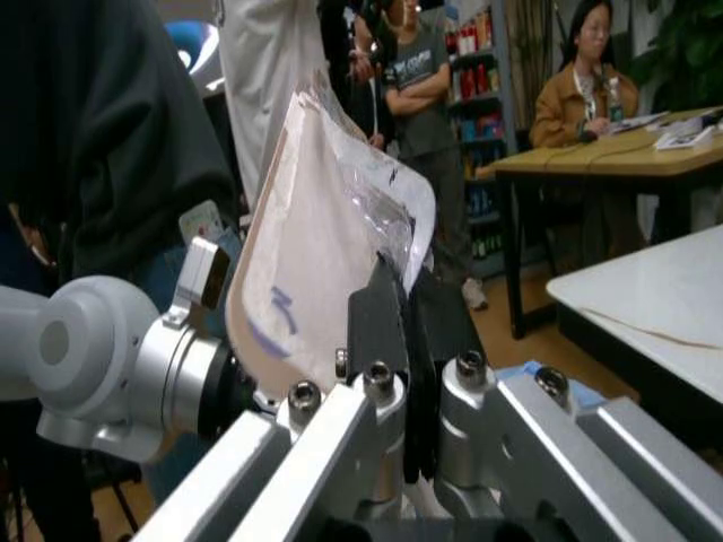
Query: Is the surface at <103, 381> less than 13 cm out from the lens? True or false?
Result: false
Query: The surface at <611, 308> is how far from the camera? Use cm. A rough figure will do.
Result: about 41 cm
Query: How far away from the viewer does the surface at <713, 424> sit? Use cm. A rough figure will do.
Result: about 29 cm
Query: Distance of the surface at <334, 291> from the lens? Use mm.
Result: about 147 mm
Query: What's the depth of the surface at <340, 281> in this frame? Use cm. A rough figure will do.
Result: about 15 cm
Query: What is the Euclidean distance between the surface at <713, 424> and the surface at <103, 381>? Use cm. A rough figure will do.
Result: about 49 cm
